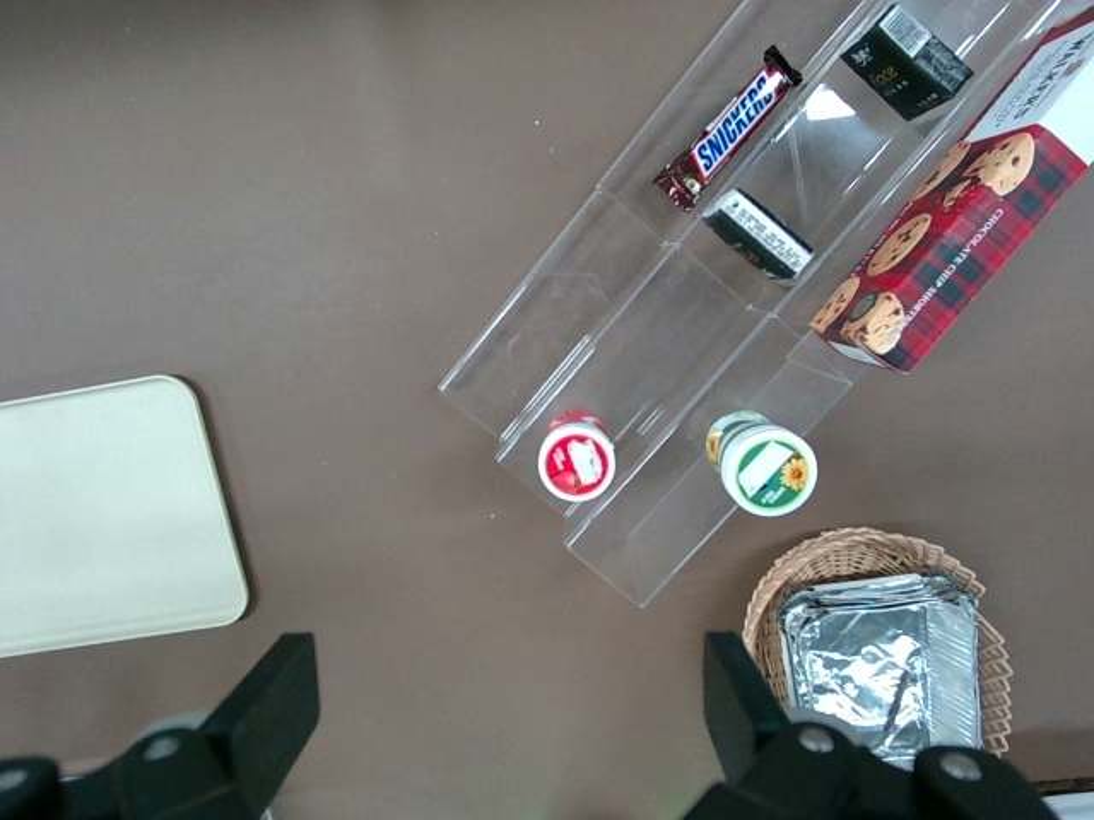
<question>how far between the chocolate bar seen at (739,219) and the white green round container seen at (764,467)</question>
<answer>6.5 inches</answer>
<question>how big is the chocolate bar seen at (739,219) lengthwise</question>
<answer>2.9 inches</answer>
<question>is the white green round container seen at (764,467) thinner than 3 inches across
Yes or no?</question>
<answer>yes</answer>
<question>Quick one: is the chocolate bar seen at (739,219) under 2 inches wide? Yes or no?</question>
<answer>yes</answer>
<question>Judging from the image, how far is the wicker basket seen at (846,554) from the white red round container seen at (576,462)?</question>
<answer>13.2 inches</answer>
